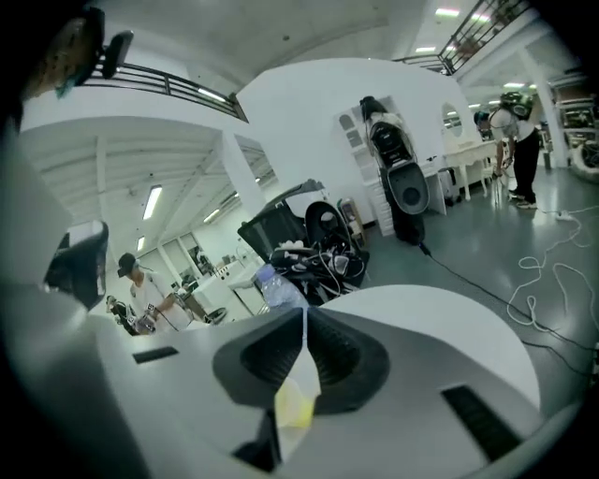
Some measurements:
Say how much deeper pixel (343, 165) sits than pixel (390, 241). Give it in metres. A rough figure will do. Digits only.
0.4

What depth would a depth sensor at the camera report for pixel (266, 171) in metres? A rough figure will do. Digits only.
4.5

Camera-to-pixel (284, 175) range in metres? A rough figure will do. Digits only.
2.4

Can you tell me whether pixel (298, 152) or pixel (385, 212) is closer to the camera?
pixel (385, 212)

